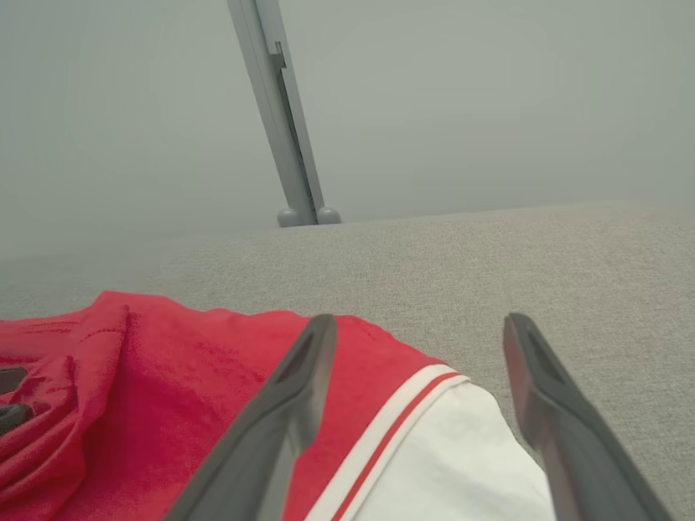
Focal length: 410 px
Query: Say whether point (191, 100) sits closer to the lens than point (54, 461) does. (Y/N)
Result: N
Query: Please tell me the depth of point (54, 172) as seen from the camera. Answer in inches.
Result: about 32.1 inches
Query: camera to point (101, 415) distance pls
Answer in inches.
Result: about 7.6 inches
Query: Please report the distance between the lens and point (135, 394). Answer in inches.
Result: about 8.3 inches
